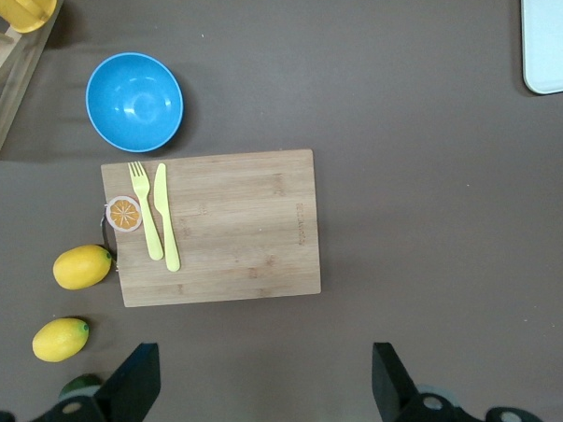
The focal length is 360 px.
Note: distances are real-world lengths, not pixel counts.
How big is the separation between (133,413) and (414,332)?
0.595 m

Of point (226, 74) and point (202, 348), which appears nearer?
point (226, 74)

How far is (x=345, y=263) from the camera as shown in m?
0.606

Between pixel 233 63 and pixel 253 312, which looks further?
pixel 253 312

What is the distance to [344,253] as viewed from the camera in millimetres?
603

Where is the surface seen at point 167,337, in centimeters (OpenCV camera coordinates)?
(-19.7, 21.9, 62.7)

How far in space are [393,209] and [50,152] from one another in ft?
1.817

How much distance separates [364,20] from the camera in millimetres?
542

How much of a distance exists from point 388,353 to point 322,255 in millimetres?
469

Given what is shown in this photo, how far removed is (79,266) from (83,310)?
115 mm

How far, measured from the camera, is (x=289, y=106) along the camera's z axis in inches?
22.17

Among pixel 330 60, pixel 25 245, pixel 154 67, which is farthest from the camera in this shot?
pixel 25 245

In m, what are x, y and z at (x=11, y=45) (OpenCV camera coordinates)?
(-0.366, -0.225, 0.498)

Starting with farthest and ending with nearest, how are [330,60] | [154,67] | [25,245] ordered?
[25,245], [330,60], [154,67]

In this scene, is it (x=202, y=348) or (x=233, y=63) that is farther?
(x=202, y=348)

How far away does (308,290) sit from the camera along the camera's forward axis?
23.68 inches

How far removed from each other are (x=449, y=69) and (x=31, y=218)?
2.319 ft

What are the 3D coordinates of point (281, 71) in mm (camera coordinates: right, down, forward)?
(0, -214, 554)

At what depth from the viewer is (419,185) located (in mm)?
585

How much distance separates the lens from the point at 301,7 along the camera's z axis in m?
0.539

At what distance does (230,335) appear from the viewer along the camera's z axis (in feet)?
2.057

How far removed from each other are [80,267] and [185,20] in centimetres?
40.3

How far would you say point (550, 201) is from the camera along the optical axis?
1.936ft
